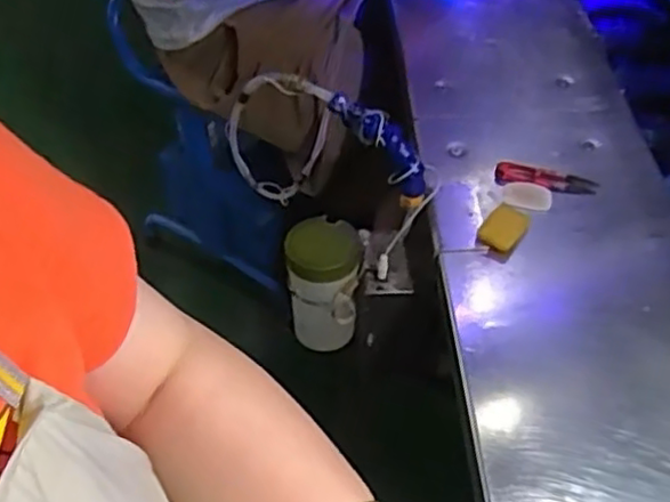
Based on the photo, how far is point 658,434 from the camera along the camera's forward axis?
56.9 cm

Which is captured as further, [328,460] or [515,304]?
[515,304]

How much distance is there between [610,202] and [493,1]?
38.5 centimetres

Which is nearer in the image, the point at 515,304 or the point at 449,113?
the point at 515,304

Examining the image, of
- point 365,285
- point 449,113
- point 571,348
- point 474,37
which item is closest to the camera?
point 571,348

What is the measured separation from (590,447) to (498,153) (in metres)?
0.337

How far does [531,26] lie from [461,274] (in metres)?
0.411

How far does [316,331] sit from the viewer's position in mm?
796

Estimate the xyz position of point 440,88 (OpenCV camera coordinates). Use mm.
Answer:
(121, -187, 870)

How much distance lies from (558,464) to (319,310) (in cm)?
29.6

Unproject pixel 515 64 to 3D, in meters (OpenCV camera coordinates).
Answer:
(0.215, -0.222, 0.900)

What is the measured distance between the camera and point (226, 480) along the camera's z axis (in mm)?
333

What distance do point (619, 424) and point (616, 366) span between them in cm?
5.8

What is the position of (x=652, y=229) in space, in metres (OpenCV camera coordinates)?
(0.300, -0.020, 0.709)

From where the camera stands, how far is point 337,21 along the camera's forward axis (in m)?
1.100

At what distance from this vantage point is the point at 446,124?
0.829 metres

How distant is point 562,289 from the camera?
670 mm

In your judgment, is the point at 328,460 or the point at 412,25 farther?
the point at 412,25

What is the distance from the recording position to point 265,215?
1.365 meters

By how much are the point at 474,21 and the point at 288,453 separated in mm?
768

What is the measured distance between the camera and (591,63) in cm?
88.7

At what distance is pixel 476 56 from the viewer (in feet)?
3.050

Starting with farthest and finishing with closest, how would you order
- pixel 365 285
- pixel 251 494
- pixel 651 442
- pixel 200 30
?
1. pixel 200 30
2. pixel 365 285
3. pixel 651 442
4. pixel 251 494
